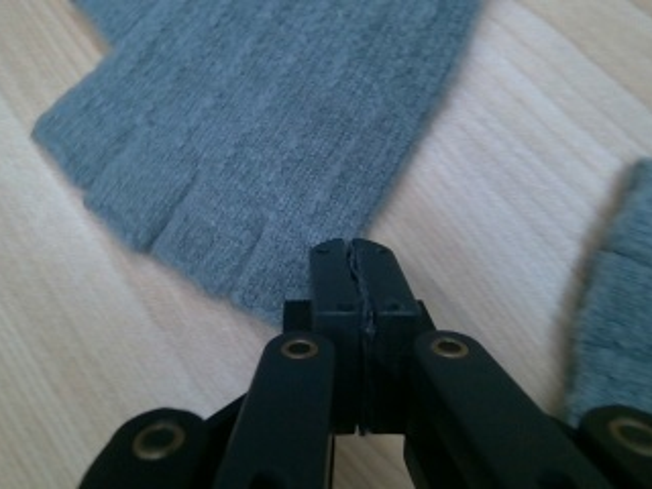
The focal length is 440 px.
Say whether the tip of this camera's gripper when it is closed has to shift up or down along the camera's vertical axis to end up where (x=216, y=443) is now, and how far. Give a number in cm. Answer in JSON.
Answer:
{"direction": "down", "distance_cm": 2.0}

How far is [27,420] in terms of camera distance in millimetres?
112

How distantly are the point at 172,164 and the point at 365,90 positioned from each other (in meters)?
0.06

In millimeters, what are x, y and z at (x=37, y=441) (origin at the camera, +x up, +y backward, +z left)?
(-51, -111, 74)

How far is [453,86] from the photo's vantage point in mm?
119

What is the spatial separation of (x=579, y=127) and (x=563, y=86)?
0.039 ft

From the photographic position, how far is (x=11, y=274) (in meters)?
0.12

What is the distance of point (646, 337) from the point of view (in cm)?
10.2

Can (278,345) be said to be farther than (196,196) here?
No

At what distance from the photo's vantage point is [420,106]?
11.8 cm

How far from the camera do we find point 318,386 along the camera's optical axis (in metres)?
0.06

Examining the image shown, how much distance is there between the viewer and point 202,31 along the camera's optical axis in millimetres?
125

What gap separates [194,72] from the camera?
12.3 cm

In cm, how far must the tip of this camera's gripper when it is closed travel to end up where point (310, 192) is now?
2.2

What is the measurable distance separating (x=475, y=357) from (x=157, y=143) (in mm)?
98

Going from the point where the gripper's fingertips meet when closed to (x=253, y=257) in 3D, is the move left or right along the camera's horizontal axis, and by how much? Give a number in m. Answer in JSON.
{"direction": "left", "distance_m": 0.024}

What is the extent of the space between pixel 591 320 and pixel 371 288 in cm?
6.1

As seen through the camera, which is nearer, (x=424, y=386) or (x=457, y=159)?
(x=424, y=386)

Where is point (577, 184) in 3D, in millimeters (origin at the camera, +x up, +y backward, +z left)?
(15, -113, -63)

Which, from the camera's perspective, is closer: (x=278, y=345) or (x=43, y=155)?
(x=278, y=345)

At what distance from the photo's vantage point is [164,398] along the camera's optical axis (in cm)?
11.1

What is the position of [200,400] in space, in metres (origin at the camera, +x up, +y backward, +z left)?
(-0.039, -0.110, 0.032)

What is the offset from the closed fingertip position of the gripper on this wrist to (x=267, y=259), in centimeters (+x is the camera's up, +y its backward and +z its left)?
(0.3, -0.2, 2.0)

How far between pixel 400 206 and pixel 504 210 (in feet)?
0.09

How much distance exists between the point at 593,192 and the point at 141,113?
122 millimetres
